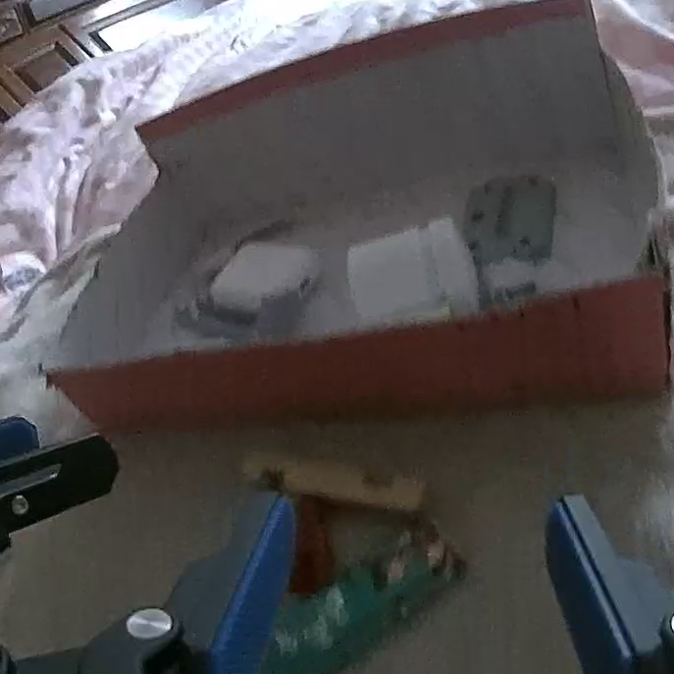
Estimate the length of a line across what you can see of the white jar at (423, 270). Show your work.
Physical span ~ 4.7 cm
Endpoints: (349, 283), (473, 263)
Apparent span = sqrt((473 - 349)**2 + (283 - 263)**2) = 126 px
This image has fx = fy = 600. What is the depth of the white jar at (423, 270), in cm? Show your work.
Depth = focal length * physical span / apparent span = 600 * 4.7 / 126 = 22.4 cm
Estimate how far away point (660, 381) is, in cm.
19.2
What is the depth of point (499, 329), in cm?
18.1
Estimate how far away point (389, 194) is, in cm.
33.3
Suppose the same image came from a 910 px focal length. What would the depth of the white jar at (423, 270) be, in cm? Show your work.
Depth = focal length * physical span / apparent span = 910 * 4.7 / 126 = 33.9 cm
